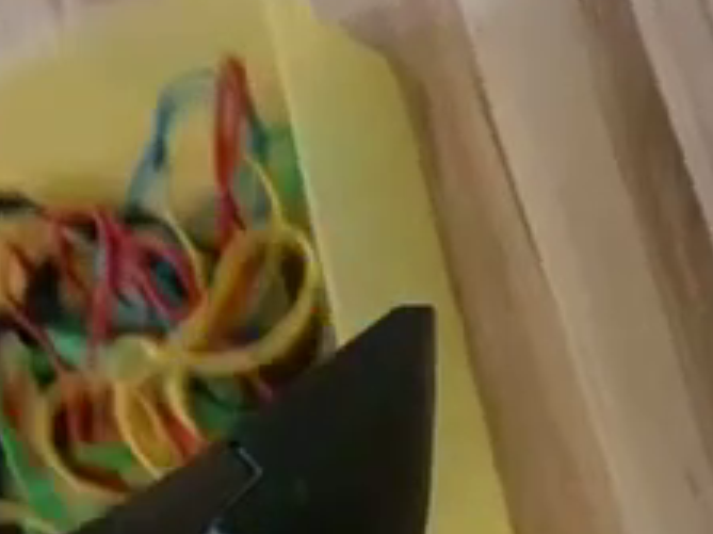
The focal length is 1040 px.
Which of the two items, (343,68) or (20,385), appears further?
(20,385)

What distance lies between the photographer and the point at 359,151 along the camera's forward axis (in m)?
0.247

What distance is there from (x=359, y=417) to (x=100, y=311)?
0.771 feet

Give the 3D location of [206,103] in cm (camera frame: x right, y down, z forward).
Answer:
(-3.9, -4.4, 28.7)

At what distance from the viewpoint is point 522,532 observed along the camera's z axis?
0.876 ft

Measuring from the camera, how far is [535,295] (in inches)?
10.33

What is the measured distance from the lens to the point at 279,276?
280 mm

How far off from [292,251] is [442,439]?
64 millimetres

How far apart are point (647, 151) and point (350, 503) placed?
19.2 centimetres

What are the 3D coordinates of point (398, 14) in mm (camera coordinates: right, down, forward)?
(12, -69, 282)

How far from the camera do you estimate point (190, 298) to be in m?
0.292

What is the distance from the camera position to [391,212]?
0.830ft

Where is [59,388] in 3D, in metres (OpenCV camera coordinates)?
(-0.084, 0.034, 0.319)

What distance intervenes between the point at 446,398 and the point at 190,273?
79mm

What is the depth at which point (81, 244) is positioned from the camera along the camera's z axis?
323 mm

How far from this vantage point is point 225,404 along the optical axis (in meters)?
0.289

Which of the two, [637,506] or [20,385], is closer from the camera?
[637,506]

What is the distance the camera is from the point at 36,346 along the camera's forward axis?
33.0cm

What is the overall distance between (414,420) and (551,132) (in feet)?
0.590
